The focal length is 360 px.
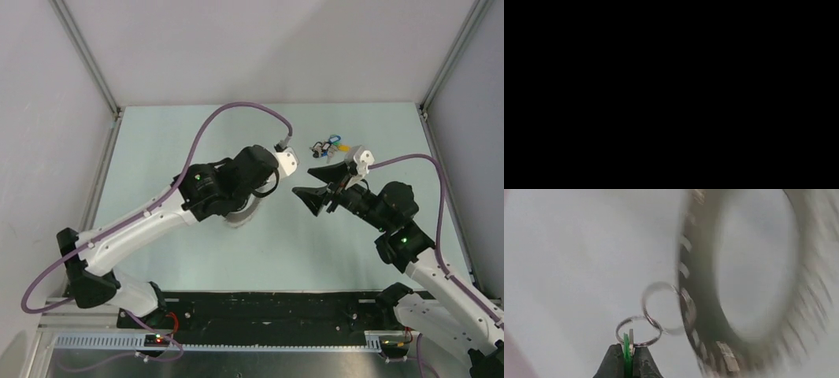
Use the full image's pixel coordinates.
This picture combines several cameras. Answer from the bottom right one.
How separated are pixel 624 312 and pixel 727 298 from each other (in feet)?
0.541

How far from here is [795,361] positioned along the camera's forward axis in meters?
0.402

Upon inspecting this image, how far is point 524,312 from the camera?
670 mm

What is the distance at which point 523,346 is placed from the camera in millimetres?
687

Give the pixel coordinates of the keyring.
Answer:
(701, 330)

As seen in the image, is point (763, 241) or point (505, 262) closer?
point (763, 241)

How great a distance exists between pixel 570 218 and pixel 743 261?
0.294 meters

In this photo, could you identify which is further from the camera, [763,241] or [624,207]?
[624,207]

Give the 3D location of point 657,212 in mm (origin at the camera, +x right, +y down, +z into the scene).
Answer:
(-20, -92, 477)

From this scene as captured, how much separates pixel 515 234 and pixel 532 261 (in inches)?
2.64

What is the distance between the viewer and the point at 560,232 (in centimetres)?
58.6

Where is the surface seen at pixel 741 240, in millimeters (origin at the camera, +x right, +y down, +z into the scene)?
(77, -48, 420)

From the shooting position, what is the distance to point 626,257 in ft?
1.688

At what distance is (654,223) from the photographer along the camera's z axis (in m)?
0.483

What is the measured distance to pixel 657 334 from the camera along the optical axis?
501 mm

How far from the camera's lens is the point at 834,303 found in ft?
1.232

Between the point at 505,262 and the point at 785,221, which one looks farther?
the point at 505,262

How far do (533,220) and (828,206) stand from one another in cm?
47.0
